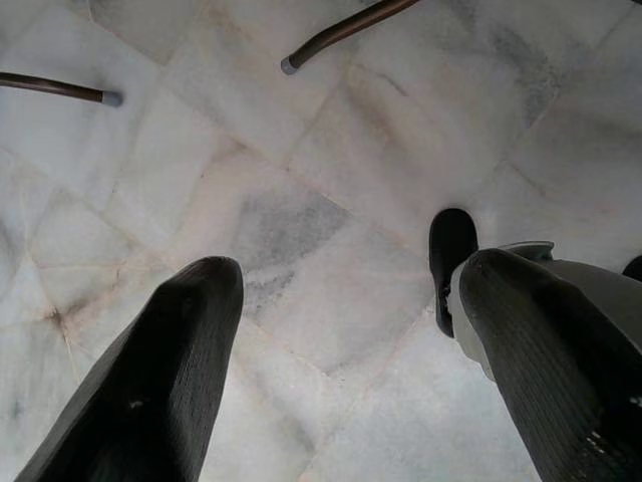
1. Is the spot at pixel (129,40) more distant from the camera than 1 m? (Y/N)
N
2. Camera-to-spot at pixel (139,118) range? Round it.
approximately 0.73 m
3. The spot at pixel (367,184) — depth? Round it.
approximately 0.65 m
